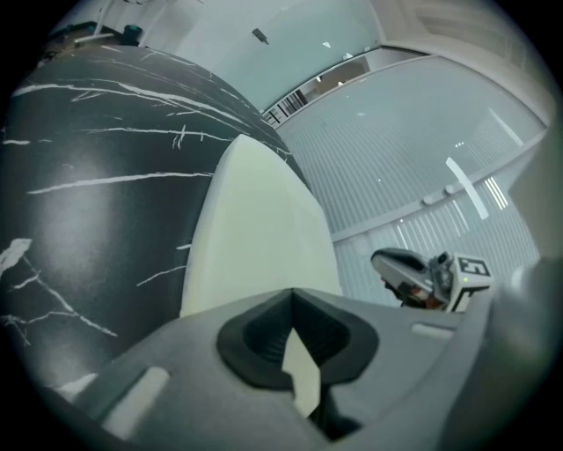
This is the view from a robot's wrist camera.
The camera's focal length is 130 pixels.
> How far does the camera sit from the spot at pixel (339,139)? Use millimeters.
619 mm
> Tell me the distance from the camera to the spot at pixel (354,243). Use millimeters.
451 mm
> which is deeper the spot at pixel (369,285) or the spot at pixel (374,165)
the spot at pixel (374,165)
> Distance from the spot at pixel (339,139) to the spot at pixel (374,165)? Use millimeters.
268 mm
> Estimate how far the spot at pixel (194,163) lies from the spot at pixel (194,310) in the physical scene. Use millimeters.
166 mm
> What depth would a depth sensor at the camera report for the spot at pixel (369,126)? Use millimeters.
529 mm
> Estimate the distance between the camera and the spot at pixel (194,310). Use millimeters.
70 mm
